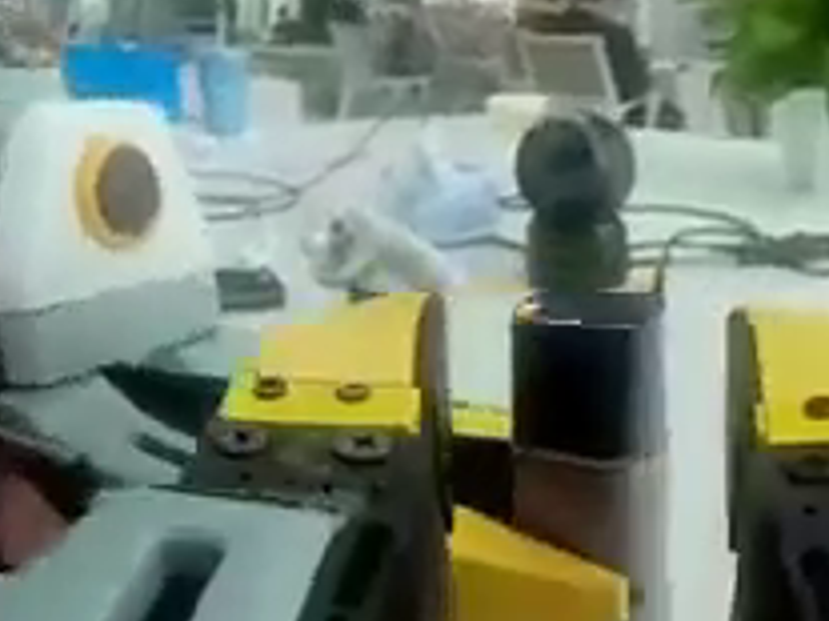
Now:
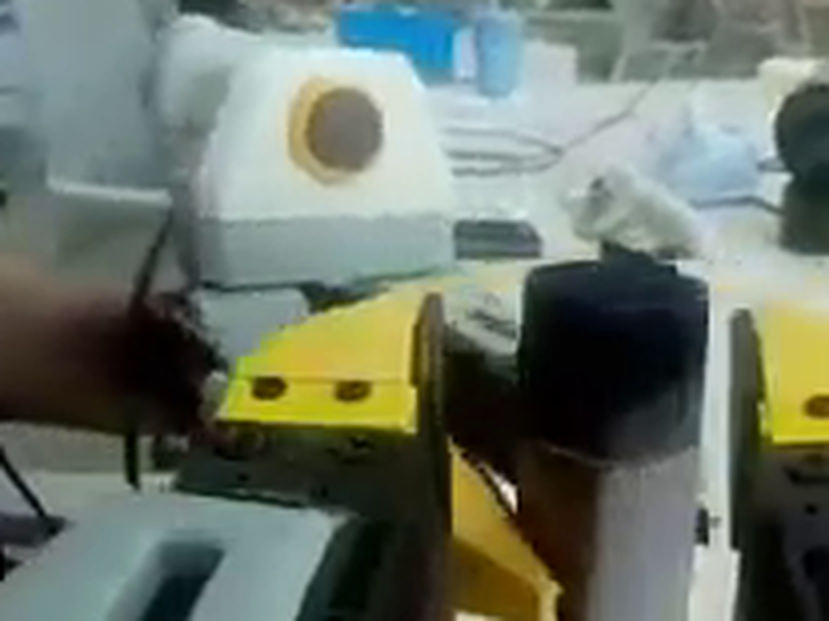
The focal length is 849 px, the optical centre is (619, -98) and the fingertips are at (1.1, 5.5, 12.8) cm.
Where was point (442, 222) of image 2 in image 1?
[206, 274]
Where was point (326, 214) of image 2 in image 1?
[122, 279]
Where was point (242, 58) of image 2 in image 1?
[14, 110]
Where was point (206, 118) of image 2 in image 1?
out of view
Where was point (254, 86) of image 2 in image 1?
[36, 143]
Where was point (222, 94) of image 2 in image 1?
[2, 150]
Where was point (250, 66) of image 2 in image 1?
[26, 120]
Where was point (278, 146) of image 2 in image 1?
[67, 208]
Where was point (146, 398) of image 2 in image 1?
out of view
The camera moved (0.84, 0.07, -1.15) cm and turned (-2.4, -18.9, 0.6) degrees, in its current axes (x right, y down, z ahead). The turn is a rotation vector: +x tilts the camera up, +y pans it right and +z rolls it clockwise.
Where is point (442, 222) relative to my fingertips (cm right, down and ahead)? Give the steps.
Same point in image 1: (206, 274)
Lens distortion: too large to triangulate
Depth by eye ≈ 22.6 cm
Right of the camera ≈ -5.0 cm
Down from the camera ≈ 9.1 cm
Offset = (right, down, depth) - fingertips = (-5.0, 9.1, 22.6) - (1.1, 5.5, 12.8) = (-6.1, 3.6, 9.8) cm
Is that point where the fingertips would close? no
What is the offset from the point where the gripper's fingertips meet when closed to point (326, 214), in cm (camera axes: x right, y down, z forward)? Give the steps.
Same point in image 1: (122, 279)
Lens distortion: too large to triangulate
Depth by eye ≈ 20.2 cm
Right of the camera ≈ -7.7 cm
Down from the camera ≈ 8.2 cm
Offset = (right, down, depth) - fingertips = (-7.7, 8.2, 20.2) - (1.1, 5.5, 12.8) = (-8.8, 2.7, 7.4) cm
Is that point where the fingertips would close? no
